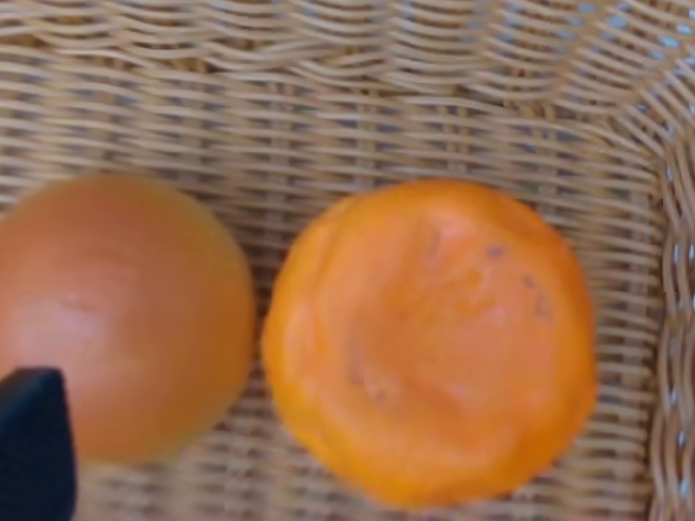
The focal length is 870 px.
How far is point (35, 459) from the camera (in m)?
0.107
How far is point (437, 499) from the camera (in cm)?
19.1
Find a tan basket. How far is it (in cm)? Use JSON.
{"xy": [337, 2], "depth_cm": 22.9}
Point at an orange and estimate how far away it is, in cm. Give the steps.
Location: (430, 335)
Opposite edges: (264, 357), (592, 328)
Size in the image = sqrt((592 - 264)**2 + (357 - 328)**2) = 329 px
True size ~ 7.5 cm
Depth = focal length * true size / size in the image = 870 * 7.5 / 329 = 19.8 cm
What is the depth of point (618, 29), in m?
0.228
